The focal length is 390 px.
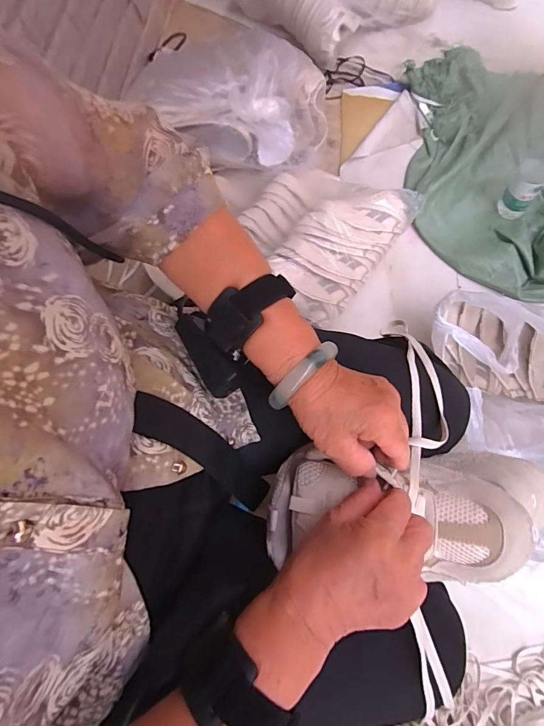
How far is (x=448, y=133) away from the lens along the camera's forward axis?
34.11 inches

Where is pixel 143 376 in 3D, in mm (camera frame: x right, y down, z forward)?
(-89, 7, 308)

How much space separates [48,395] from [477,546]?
305 mm

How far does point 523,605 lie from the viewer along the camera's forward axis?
0.644 meters

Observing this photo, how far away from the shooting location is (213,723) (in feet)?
0.735

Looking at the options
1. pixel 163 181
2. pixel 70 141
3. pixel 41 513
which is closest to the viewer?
pixel 41 513

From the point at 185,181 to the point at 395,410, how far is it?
21.5cm

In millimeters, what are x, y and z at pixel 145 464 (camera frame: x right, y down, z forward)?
(-79, 64, 281)

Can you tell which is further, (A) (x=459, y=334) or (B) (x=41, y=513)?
(A) (x=459, y=334)

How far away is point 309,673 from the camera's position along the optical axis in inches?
9.90

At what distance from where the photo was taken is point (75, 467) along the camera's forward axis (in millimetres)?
199

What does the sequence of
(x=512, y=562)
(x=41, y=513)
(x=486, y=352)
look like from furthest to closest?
(x=486, y=352)
(x=512, y=562)
(x=41, y=513)

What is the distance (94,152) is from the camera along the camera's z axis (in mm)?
235

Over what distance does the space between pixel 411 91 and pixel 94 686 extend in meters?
1.196

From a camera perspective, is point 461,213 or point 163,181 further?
point 461,213

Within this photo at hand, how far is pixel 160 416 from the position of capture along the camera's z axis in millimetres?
303

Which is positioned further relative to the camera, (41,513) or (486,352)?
(486,352)

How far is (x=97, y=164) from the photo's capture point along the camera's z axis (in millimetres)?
238

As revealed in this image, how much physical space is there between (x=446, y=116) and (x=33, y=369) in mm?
1058

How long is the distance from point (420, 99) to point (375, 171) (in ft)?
0.786

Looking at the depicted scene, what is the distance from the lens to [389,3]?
3.109 ft

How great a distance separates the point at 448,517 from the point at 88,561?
9.78 inches

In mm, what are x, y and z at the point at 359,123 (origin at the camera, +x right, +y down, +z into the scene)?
(234, -622, 944)
